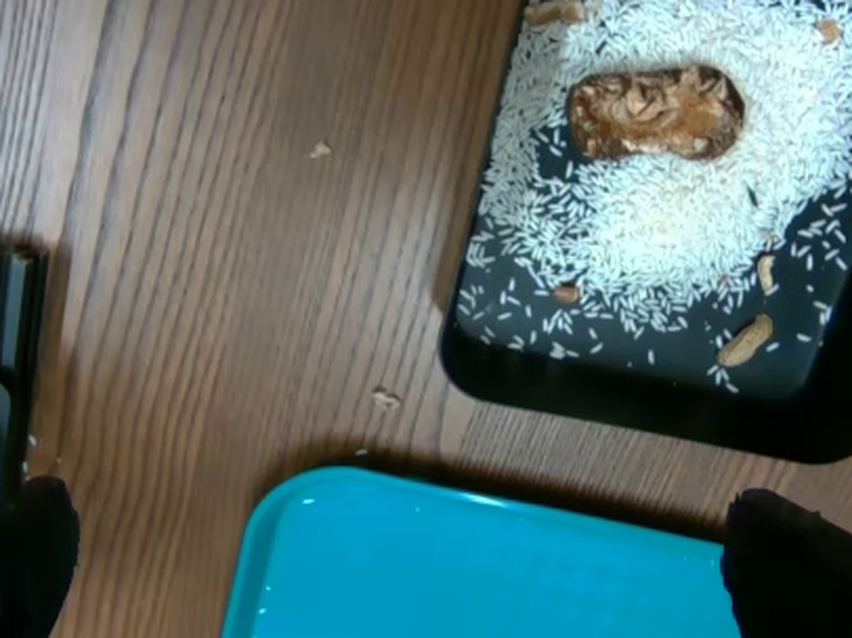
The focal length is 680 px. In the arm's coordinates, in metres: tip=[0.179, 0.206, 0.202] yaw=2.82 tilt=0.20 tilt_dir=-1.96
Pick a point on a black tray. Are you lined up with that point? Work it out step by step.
Black tray: at (808, 418)
Spot straight below the gripper: (396, 228)
Error right in the image ≈ 0.188 m
Error up in the image ≈ -0.082 m
Image right, in the arm's axes = (cos(yaw), sin(yaw)) = (cos(2.82), sin(2.82)) = (-0.949, 0.316)
Image up, in the arm's axes = (-sin(yaw), cos(yaw)) = (-0.316, -0.949)
Move = error right × image right + error up × image up = 0.188 × (-0.949, 0.316) + (-0.082) × (-0.316, -0.949) = (-0.152, 0.137) m
Target = tip + move = (0.179, 0.206) + (-0.152, 0.137) = (0.027, 0.343) m
Distance to move = √((-0.152)² + 0.137²) = 0.205 m
Lined up (within 0.02 m)? 0.205 ≥ 0.02, so no
